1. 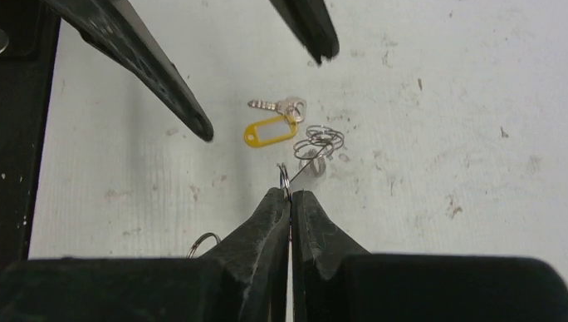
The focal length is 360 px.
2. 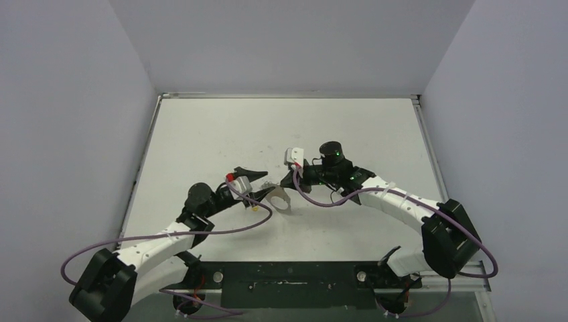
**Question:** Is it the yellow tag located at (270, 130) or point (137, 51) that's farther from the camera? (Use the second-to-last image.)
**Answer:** My answer is the yellow tag located at (270, 130).

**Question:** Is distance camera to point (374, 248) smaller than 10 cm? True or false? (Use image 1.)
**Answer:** False.

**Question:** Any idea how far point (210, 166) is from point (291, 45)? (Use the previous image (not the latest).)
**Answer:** About 14.5 cm apart.

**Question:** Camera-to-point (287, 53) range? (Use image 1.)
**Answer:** Estimated at 35.4 cm.

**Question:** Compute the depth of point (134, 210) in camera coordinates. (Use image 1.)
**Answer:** Approximately 29.9 cm.

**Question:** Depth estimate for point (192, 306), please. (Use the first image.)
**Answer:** Approximately 3.7 cm.

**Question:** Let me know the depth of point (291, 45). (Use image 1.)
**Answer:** Roughly 35.7 cm.

